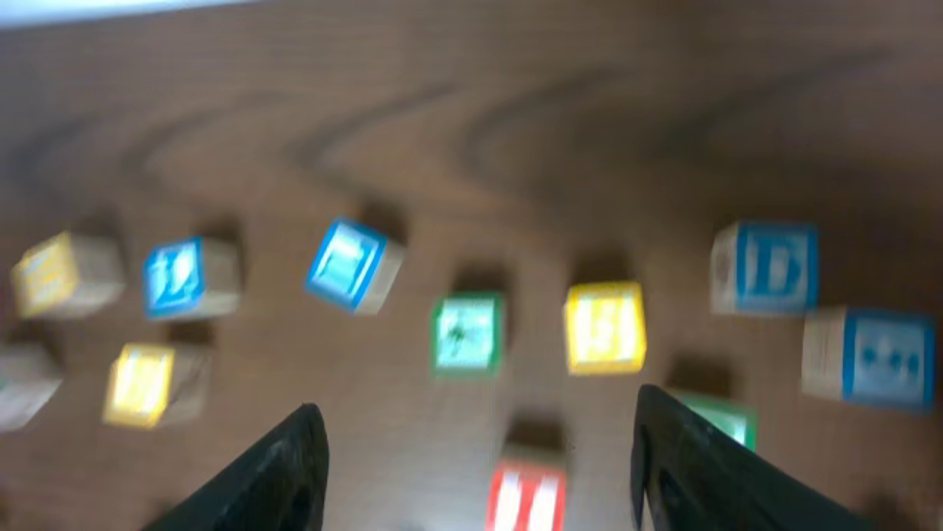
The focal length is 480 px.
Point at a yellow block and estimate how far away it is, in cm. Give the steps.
Location: (603, 328)
Edge pixels: (564, 330), (644, 325)
Apparent size = √((644 − 564)² + (330 − 325)²) = 80 px
True size ≈ 3.2 cm
Depth = focal length × true size ÷ apparent size = 480 × 3.2 ÷ 80 = 19.2 cm
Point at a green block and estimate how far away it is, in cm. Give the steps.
Location: (469, 332)
Edge pixels: (432, 333), (503, 333)
Apparent size = 503 − 432 = 71 px
True size ≈ 3.1 cm
Depth = focal length × true size ÷ apparent size = 480 × 3.1 ÷ 71 = 21.0 cm
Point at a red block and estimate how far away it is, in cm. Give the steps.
Location: (523, 499)
Edge pixels: (489, 494), (565, 497)
Apparent size = √((565 − 489)² + (497 − 494)²) = 76 px
True size ≈ 3.0 cm
Depth = focal length × true size ÷ apparent size = 480 × 3.0 ÷ 76 = 18.9 cm
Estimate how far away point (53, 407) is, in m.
0.274
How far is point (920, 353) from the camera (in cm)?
17.6
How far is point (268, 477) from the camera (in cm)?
7.2
